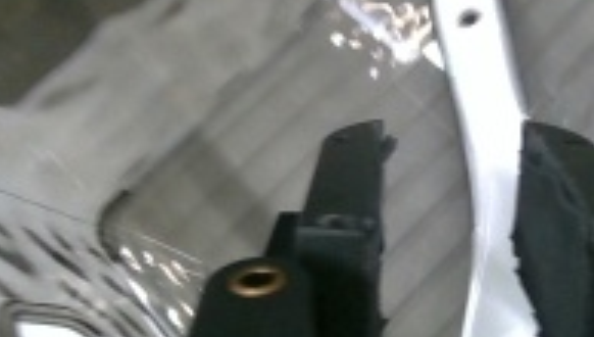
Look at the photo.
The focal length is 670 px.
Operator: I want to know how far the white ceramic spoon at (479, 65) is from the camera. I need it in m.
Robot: Approximately 0.149 m.
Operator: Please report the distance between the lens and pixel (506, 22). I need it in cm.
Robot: Somewhere near 15.6 cm.
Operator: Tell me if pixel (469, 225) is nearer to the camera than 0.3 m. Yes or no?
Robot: Yes
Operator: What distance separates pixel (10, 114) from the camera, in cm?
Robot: 13.0 cm, roughly.
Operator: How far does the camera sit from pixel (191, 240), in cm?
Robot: Close to 16.7 cm.
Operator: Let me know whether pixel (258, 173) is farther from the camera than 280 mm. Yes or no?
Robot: No
